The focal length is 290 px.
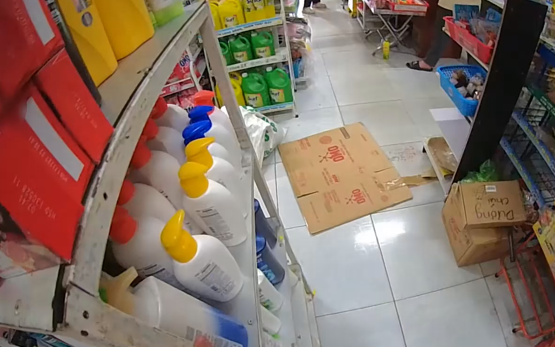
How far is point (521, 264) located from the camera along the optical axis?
102.5 cm

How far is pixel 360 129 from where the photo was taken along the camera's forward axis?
1910 millimetres

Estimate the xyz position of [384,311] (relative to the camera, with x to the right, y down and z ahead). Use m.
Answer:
(0.465, 0.617, 1.121)

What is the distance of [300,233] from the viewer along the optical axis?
1.517 metres

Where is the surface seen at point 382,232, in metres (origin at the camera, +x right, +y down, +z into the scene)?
(0.550, 0.306, 1.416)

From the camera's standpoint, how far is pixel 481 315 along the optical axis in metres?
0.946

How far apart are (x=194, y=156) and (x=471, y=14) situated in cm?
128.3

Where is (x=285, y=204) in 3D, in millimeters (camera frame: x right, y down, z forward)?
(44, 175, 1628)

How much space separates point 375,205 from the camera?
1.483m

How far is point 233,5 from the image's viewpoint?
170.2cm

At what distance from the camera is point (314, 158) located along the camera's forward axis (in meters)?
1.778

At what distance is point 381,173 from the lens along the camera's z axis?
1606 millimetres

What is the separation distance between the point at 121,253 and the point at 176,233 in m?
0.084

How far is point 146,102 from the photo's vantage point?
195 mm

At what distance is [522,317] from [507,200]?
0.584m
